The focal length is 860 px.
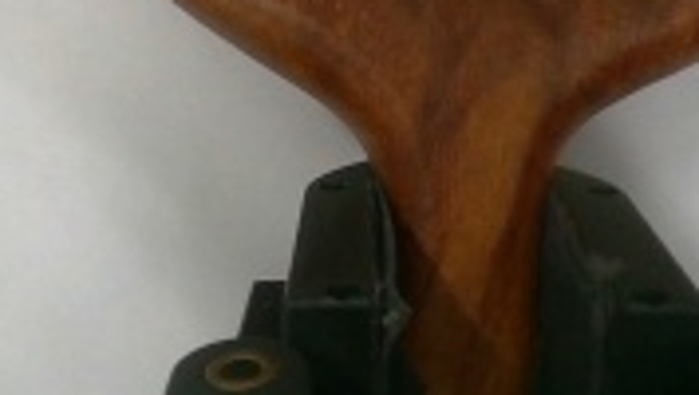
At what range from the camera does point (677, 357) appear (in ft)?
0.222

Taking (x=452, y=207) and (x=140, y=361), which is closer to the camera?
(x=452, y=207)

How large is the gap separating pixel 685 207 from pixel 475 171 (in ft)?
0.246

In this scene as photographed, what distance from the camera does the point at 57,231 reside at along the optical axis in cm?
13.5

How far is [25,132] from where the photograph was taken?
13.8 cm

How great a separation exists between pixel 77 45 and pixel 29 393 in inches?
2.19

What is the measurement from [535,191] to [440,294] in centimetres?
1.4

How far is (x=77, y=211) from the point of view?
136 millimetres

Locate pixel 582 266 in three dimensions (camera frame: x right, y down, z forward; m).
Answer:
(0.020, 0.006, 0.074)

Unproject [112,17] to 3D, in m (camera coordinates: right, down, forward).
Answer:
(-0.039, -0.030, 0.143)

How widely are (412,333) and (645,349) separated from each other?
2.5 centimetres

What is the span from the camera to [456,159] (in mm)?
85

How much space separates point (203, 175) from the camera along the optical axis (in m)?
0.139

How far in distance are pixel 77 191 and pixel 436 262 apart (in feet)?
0.241

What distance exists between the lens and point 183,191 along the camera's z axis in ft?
0.453

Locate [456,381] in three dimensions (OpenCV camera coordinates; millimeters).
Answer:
(11, 18, 84)

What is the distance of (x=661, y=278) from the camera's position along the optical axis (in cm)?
7.2

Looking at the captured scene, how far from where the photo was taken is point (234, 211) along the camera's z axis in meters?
0.138

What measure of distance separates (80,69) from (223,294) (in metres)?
0.044

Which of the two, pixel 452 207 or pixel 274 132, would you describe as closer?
pixel 452 207
